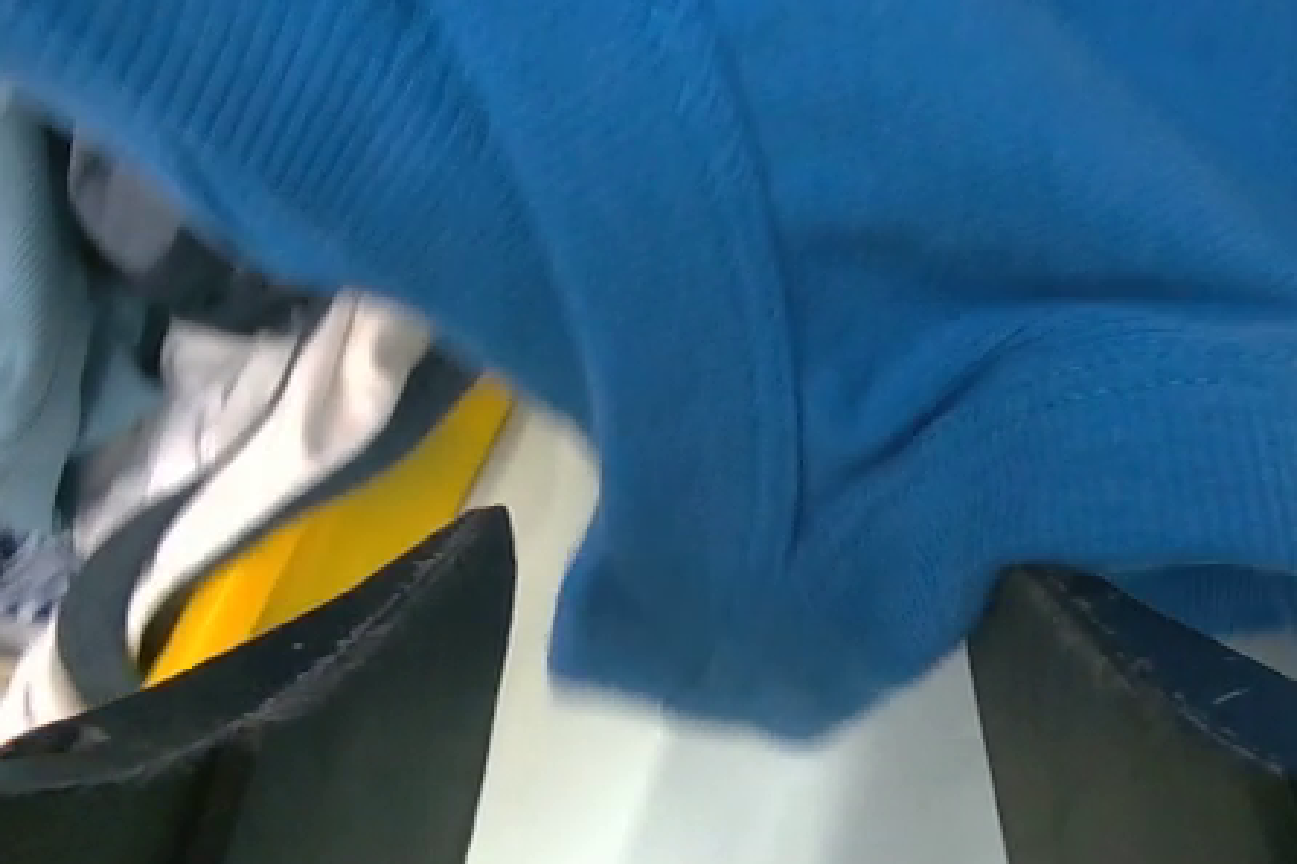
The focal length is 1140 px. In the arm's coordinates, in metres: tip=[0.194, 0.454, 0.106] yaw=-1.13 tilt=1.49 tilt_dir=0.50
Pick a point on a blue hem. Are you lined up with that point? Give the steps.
Blue hem: pixel (705, 641)
Where the gripper would land if it went straight down: (730, 549)
Offset right in the picture ≈ -0.001 m
Offset up in the picture ≈ -0.014 m
Picture right, in the arm's axes = (cos(yaw), sin(yaw)) = (cos(-1.13), sin(-1.13)) = (0.427, -0.904)
Picture up, in the arm's axes = (-sin(yaw), cos(yaw)) = (0.904, 0.427)
Move = offset right * picture right + offset up * picture up = -0.001 * (0.427, -0.904) + (-0.014) * (0.904, 0.427) = (-0.013, -0.005) m
Target = tip + move = (0.194, 0.454) + (-0.013, -0.005) = (0.181, 0.449) m
Length of the move = sqrt((-0.013)^2 + (-0.005)^2) = 0.014 m
Lined up (within 0.02 m)? 0.014 < 0.02, so yes
